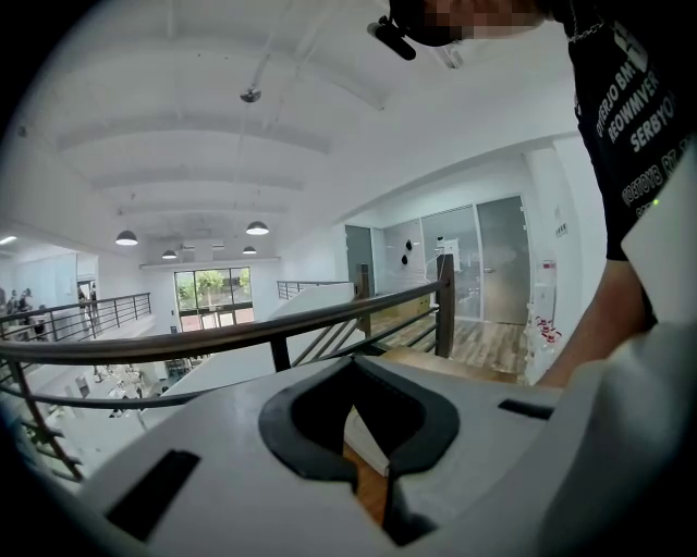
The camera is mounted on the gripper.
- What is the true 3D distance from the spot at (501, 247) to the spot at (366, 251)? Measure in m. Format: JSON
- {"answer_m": 3.20}
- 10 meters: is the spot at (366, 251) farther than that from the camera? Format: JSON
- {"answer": false}
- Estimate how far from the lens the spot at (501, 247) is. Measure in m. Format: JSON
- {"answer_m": 2.54}
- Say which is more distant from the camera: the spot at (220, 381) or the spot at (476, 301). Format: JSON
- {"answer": "spot at (476, 301)"}
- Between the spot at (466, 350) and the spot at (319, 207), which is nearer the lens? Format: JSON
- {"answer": "spot at (466, 350)"}
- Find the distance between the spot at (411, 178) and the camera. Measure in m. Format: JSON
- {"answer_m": 1.77}
